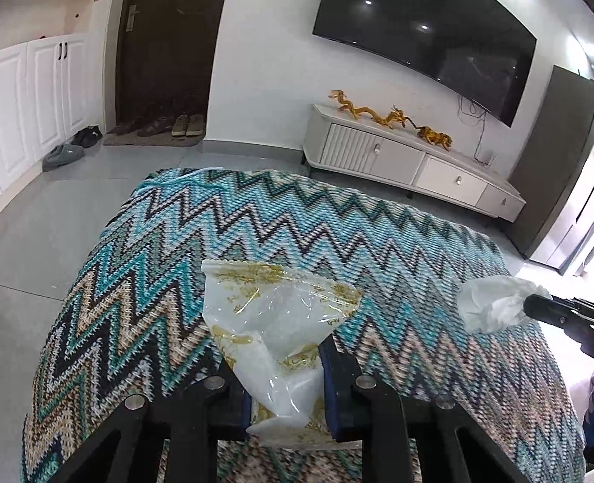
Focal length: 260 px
Depth to point (259, 144), please. I need it in m. No need to be exact.
1.5
Depth to point (182, 81), please. I need it in m. No need to be exact.
1.6
Depth to point (221, 191), please. I need it in m. No need to be exact.
0.3
Depth to point (89, 135), please. I need it in m. No need to be exact.
1.4
